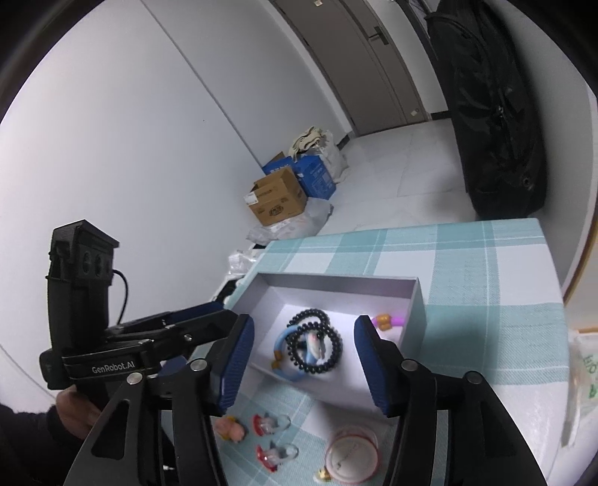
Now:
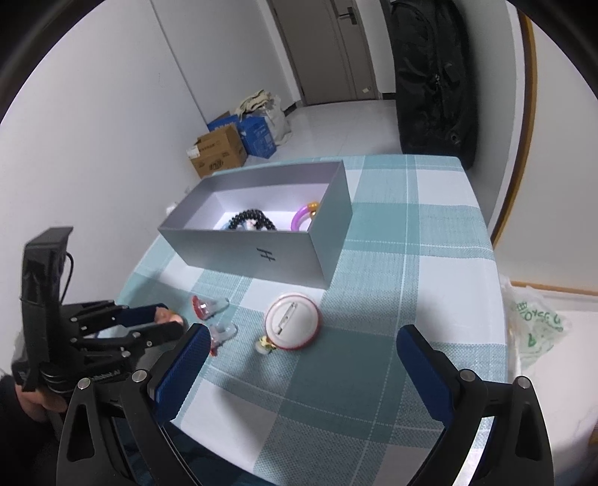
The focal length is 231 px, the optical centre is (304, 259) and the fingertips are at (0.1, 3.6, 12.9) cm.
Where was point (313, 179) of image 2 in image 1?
[386, 292]
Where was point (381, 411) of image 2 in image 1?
out of view
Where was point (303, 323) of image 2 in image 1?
[363, 464]
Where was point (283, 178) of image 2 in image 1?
[352, 287]
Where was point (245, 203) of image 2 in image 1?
[308, 301]
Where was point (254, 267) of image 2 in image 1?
[317, 388]
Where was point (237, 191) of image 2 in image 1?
[298, 290]
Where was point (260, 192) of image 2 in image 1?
[325, 295]
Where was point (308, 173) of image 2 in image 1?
[380, 286]
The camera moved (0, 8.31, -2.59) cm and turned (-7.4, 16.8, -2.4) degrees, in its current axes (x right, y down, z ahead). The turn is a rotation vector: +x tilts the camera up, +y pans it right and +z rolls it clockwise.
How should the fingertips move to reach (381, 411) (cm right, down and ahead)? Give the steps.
Same point in image 1: out of view, so can't triangulate
Depth by eye ≈ 11.3 cm
Right of the camera ≈ 4.7 cm
Down from the camera ≈ 9.2 cm
Offset = (right, down, depth) - fingertips = (4.7, 9.2, 11.3) - (0.1, 3.6, 12.9) = (4.6, 5.6, -1.6) cm
Between the fingers? no
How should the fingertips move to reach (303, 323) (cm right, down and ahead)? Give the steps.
Same point in image 1: (363, 464)
Lens distortion: too large to triangulate
Depth by eye ≈ 16.0 cm
Right of the camera = (x - centre x) × depth / focal length = (303 - 304) × 16.0 / 231 = -0.1 cm
Down from the camera = (y - centre y) × depth / focal length = (323 - 259) × 16.0 / 231 = 4.4 cm
Offset = (right, down, depth) - fingertips = (-0.1, 4.4, 16.0) - (0.1, 3.6, 12.9) = (-0.2, 0.8, 3.1) cm
Between the fingers? no
